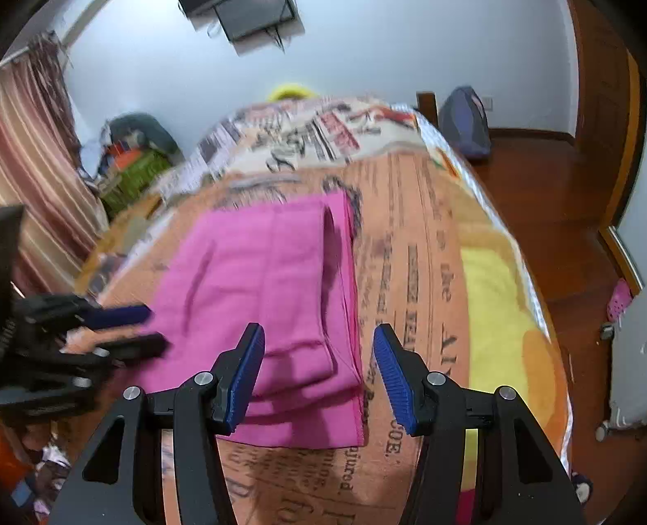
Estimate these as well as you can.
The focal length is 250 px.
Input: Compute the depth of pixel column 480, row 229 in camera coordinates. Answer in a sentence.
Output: Pixel column 480, row 229 appears at a camera distance of 0.255 m.
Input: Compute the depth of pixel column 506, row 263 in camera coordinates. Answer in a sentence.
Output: Pixel column 506, row 263 appears at a camera distance of 0.221 m.
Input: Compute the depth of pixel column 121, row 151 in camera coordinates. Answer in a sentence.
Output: Pixel column 121, row 151 appears at a camera distance of 1.229 m.
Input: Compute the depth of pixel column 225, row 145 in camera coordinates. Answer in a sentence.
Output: Pixel column 225, row 145 appears at a camera distance of 0.659 m.
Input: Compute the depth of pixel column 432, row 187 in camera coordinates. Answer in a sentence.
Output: Pixel column 432, row 187 appears at a camera distance of 0.295 m.
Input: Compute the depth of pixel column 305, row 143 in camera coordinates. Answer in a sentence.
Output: Pixel column 305, row 143 appears at a camera distance of 0.500 m.
